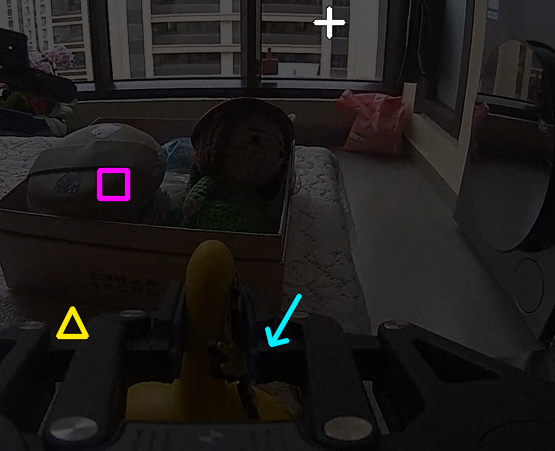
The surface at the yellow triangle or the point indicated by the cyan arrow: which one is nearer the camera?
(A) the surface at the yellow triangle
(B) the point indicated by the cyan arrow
(B)
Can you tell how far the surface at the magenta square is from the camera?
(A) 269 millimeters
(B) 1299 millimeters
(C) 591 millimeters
(A)
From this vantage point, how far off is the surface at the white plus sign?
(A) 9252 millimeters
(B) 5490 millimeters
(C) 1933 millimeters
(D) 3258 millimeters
(C)
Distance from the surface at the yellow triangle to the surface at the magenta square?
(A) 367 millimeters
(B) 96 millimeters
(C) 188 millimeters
(B)
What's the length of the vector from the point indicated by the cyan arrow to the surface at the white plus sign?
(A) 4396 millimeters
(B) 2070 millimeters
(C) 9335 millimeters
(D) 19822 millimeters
(B)
